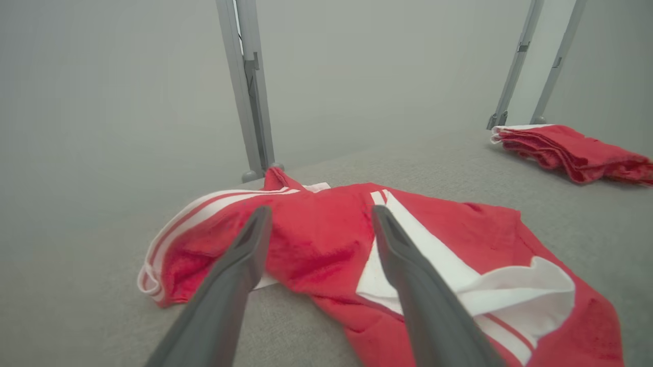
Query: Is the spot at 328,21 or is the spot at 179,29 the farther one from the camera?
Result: The spot at 328,21.
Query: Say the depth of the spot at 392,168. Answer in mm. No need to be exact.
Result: 363 mm.
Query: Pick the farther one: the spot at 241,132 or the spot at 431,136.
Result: The spot at 241,132.
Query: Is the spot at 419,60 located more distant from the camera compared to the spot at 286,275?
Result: Yes.
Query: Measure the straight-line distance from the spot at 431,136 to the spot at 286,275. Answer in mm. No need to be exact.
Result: 413 mm.
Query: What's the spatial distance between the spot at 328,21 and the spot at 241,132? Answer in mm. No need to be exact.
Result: 320 mm.
